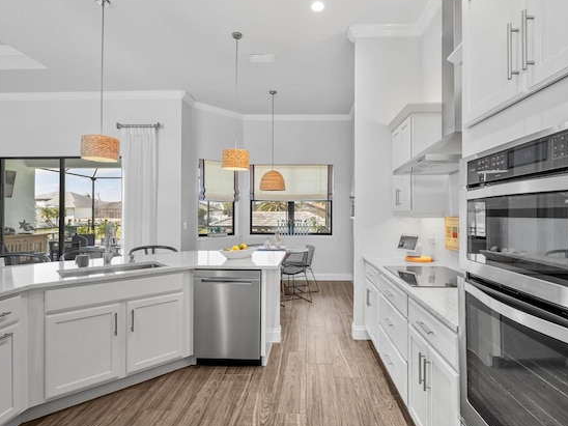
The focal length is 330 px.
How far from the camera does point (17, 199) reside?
551 centimetres

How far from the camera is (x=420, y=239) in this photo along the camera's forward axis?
10.8 feet

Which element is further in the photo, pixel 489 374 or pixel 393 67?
pixel 393 67

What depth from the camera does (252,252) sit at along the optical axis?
3513 millimetres

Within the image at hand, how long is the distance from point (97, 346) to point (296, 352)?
5.50 ft

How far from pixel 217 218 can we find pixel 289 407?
179 inches

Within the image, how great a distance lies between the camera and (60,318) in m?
2.28

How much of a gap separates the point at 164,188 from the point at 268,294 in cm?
300

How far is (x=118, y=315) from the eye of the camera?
250cm

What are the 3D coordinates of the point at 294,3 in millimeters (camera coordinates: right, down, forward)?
(104, -1915, 2983)

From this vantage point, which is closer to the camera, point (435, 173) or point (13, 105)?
point (435, 173)

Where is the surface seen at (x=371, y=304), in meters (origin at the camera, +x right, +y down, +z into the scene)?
(0.83, 0.86, 3.10)

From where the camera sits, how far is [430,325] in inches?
63.0

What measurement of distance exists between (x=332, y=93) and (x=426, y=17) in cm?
218

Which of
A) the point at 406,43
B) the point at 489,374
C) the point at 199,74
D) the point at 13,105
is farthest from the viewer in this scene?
the point at 13,105

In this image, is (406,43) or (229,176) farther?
(229,176)

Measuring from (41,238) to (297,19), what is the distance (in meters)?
5.22

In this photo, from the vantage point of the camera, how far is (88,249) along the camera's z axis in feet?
15.6

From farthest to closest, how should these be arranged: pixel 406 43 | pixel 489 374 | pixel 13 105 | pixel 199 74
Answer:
pixel 13 105 > pixel 199 74 > pixel 406 43 > pixel 489 374

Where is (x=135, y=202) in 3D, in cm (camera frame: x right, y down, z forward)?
(-234, -17, 533)

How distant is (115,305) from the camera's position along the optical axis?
2.49 m

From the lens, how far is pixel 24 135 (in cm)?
550

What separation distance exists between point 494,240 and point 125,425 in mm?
2366
